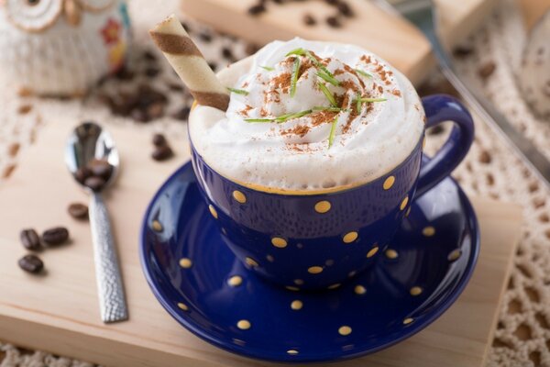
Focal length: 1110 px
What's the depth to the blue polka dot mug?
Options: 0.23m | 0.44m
0.44m
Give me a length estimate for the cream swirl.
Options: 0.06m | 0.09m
0.09m
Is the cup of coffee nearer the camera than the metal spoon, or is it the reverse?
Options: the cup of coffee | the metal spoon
the cup of coffee
